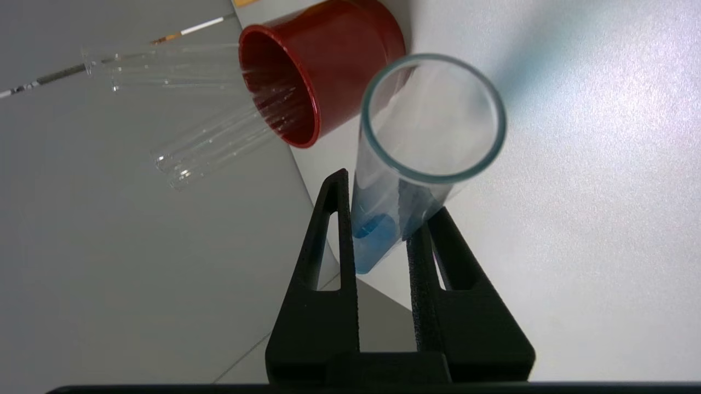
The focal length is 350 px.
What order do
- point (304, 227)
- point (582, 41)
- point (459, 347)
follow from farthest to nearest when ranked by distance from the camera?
point (304, 227) > point (582, 41) > point (459, 347)

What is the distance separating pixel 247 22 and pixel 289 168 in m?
0.187

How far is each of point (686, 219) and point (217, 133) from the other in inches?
15.99

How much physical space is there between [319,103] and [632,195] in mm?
179

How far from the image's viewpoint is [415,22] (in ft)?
0.757

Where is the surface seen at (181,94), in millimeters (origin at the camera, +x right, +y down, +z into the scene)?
(-176, -106, 374)

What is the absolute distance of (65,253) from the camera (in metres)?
0.343

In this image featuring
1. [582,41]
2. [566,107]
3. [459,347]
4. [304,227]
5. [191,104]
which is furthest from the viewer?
[304,227]

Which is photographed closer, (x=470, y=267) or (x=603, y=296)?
(x=470, y=267)

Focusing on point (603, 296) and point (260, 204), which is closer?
point (603, 296)

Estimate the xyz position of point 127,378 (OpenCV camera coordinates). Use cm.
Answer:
(-25.6, 21.6, 40.8)

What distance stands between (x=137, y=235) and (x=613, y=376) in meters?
0.458

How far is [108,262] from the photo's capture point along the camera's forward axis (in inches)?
14.52

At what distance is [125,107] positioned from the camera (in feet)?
1.131

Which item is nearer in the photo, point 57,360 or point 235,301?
point 57,360

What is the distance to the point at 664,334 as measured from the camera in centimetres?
22.0

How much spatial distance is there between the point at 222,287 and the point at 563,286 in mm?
387

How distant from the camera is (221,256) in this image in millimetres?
453

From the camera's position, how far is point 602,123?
0.597ft

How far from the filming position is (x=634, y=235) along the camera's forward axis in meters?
0.200

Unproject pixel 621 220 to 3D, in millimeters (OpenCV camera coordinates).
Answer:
(158, 15, 202)

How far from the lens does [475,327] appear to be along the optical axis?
72 mm

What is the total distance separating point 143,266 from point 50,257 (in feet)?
0.275
